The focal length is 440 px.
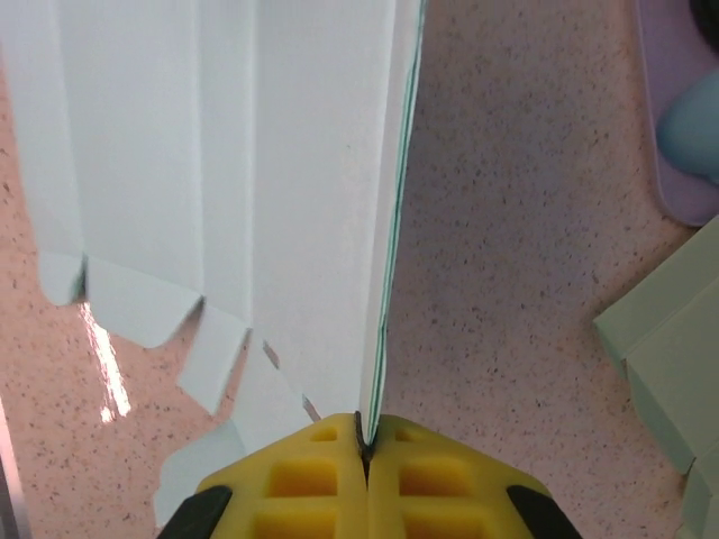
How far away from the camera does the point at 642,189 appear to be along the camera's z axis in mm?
332

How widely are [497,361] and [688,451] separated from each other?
168 millimetres

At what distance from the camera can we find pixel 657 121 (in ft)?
1.074

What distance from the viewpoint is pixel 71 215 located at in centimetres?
22.6

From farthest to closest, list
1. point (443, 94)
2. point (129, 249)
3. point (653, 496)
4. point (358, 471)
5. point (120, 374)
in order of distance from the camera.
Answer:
point (653, 496), point (443, 94), point (120, 374), point (129, 249), point (358, 471)

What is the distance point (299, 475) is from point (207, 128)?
0.164 m

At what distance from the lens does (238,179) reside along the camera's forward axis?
186 millimetres

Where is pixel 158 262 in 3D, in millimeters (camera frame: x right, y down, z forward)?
(-102, -6, 221)

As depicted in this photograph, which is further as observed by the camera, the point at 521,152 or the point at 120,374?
the point at 521,152

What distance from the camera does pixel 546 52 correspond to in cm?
32.2

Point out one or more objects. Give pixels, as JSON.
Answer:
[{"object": "paper box", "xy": [282, 168]}]

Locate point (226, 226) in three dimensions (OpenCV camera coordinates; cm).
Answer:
(-6.1, -2.1, 19.7)

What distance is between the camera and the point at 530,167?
321mm

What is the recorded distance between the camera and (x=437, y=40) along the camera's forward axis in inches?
12.28

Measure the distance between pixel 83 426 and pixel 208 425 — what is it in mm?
80

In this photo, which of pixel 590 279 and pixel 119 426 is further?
pixel 590 279

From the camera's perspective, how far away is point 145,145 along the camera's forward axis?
20.2 cm

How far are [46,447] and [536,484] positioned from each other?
32.8 cm
